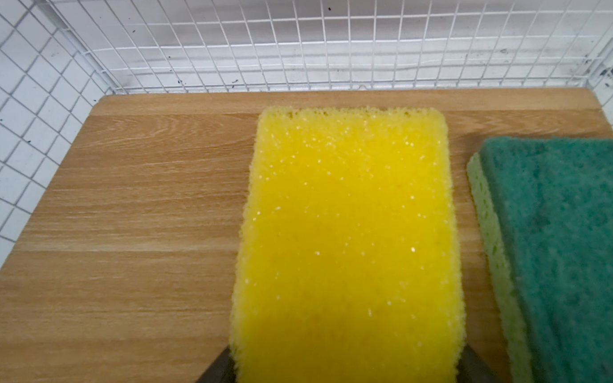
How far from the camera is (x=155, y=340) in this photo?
4.94 inches

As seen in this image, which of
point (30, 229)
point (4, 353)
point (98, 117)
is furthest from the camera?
point (98, 117)

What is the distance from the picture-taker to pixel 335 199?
0.10m

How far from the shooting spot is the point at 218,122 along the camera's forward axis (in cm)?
17.5

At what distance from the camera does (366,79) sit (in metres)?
0.19

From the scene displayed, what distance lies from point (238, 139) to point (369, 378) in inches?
4.90

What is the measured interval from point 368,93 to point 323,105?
0.089 ft

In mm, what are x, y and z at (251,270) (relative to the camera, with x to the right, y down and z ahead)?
(-16, 23, 96)

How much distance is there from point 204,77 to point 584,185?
218 millimetres

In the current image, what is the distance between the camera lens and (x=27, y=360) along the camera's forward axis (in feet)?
0.43

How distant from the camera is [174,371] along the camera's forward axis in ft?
0.39

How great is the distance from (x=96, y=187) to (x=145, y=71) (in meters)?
0.10

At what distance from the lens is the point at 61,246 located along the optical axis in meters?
0.15

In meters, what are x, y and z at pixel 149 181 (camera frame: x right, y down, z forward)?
(-0.076, -0.005, 0.162)

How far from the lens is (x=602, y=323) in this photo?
8.3 centimetres

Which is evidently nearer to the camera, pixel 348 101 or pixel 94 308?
pixel 94 308

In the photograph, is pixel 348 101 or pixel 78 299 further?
pixel 348 101
